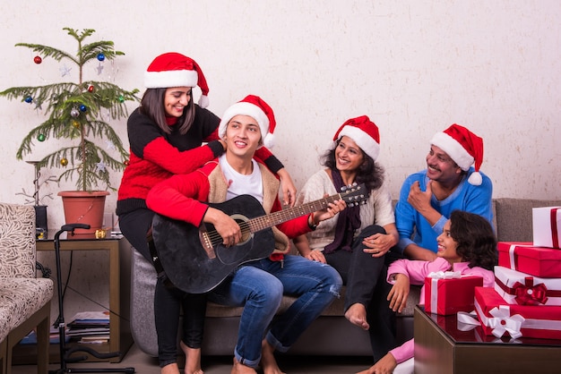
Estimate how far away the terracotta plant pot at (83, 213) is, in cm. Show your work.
Edge pixels: (57, 194), (109, 194)
True size ≈ 23.8 cm
Apparent size = 109 - 57 = 52 px
Focal length ≈ 610 px
Distance from the camera = focal length × true size / apparent size = 610 × 23.8 / 52 = 279.2 cm
